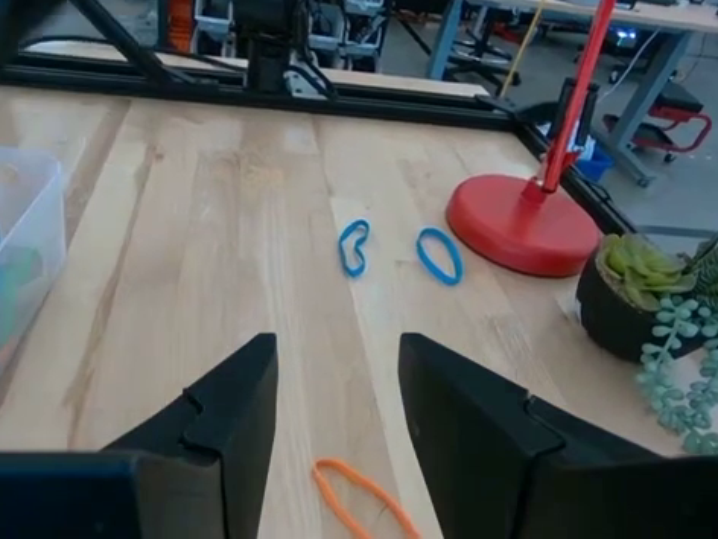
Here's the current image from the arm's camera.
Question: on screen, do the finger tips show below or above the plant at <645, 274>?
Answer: below

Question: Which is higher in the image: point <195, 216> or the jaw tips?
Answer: point <195, 216>

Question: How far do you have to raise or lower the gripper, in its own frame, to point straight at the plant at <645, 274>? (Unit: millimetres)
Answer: 73 down

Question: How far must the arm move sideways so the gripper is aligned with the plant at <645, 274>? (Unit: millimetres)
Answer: 247 to the right

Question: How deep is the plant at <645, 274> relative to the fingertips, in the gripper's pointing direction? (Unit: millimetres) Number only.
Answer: 232

